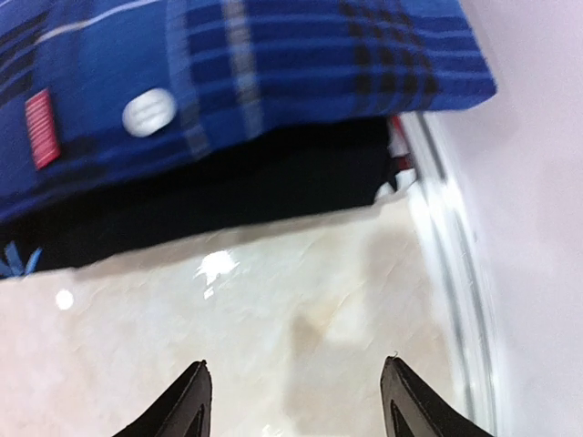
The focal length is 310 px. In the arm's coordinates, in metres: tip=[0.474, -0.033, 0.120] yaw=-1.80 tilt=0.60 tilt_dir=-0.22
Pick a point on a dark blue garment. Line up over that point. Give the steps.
Dark blue garment: pixel (250, 67)
Going straight down, the gripper lands at: (296, 323)
Gap right in the image ≈ -0.013 m
Gap up in the image ≈ 0.098 m
Image right, in the arm's axes = (cos(yaw), sin(yaw)) = (cos(-1.80), sin(-1.80)) = (-0.227, -0.974)
Image up, in the arm's axes = (-sin(yaw), cos(yaw)) = (0.974, -0.227)
Move = gap right × image right + gap up × image up = -0.013 × (-0.227, -0.974) + 0.098 × (0.974, -0.227) = (0.098, -0.010) m
New position = tip + move = (0.474, -0.033) + (0.098, -0.010) = (0.572, -0.043) m
Length of the move = √(0.098² + (-0.010)²) = 0.099 m
Lined up before moving (within 0.02 m)? 0.099 ≥ 0.02, so no
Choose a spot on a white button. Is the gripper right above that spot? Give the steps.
White button: pixel (150, 111)
Going straight down, the gripper lands at: (296, 323)
Gap right in the image ≈ -0.043 m
Gap up in the image ≈ 0.084 m
Image right, in the arm's axes = (cos(yaw), sin(yaw)) = (cos(-1.80), sin(-1.80)) = (-0.227, -0.974)
Image up, in the arm's axes = (-sin(yaw), cos(yaw)) = (0.974, -0.227)
Move = gap right × image right + gap up × image up = -0.043 × (-0.227, -0.974) + 0.084 × (0.974, -0.227) = (0.092, 0.023) m
New position = tip + move = (0.474, -0.033) + (0.092, 0.023) = (0.566, -0.010) m
Length of the move = √(0.092² + 0.023²) = 0.095 m
Lined up (within 0.02 m)? 0.095 ≥ 0.02, so no
